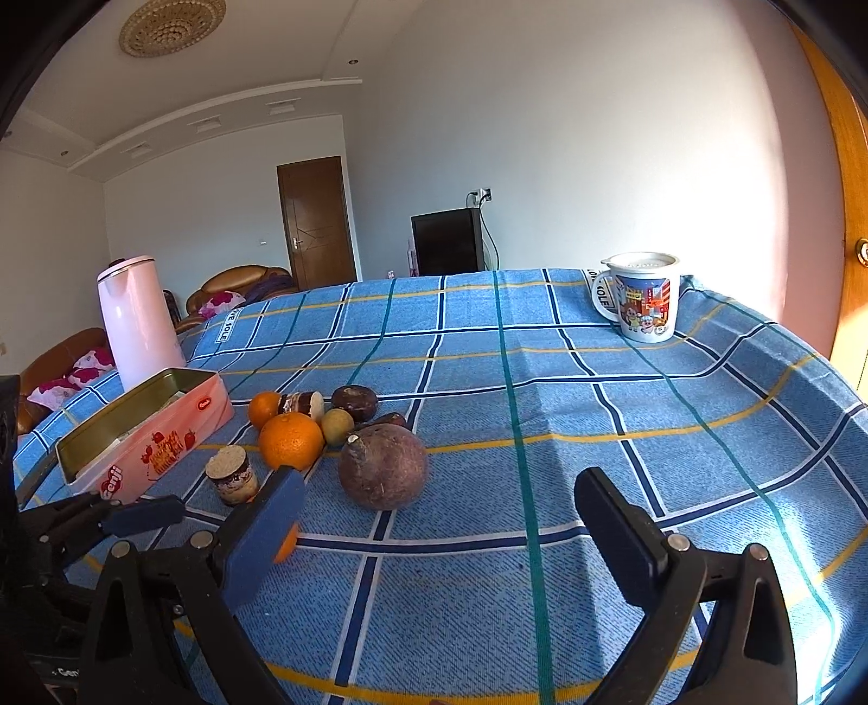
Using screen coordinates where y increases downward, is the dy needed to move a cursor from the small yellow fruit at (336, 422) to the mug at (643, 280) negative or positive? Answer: Negative.
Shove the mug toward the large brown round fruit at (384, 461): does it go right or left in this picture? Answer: Left.
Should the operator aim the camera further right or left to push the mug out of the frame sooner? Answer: Left.
